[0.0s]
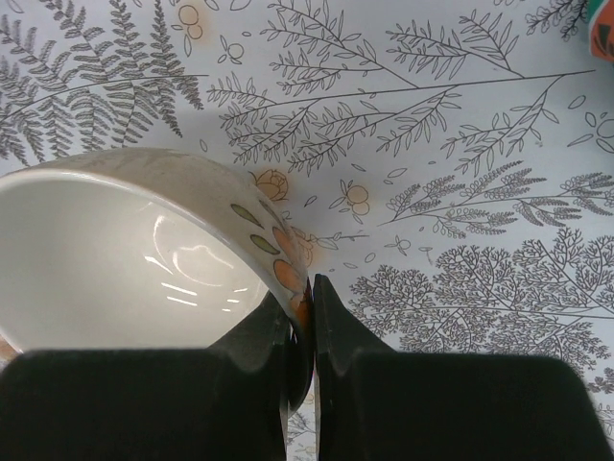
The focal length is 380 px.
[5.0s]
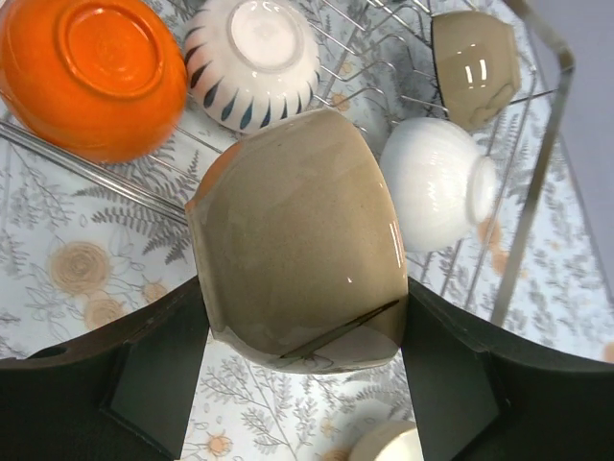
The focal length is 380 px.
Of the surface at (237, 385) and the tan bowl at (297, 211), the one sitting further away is the surface at (237, 385).
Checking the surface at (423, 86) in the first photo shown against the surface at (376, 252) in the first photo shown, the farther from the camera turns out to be the surface at (376, 252) in the first photo shown.
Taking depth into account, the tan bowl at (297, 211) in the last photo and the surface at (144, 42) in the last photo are 7 in apart.
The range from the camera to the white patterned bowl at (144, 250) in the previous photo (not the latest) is 7 in.
